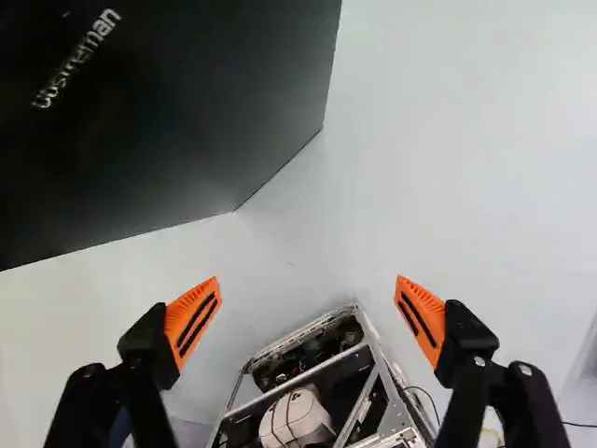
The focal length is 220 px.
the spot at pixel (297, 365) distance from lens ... 85 cm
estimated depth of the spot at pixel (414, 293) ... 15 cm
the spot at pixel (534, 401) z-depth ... 8 cm
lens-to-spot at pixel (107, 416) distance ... 10 cm
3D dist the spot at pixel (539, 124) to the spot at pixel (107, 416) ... 128 cm
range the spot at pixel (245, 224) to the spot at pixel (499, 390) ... 85 cm
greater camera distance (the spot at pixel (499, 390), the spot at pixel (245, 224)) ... The spot at pixel (245, 224)
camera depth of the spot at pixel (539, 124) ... 80 cm
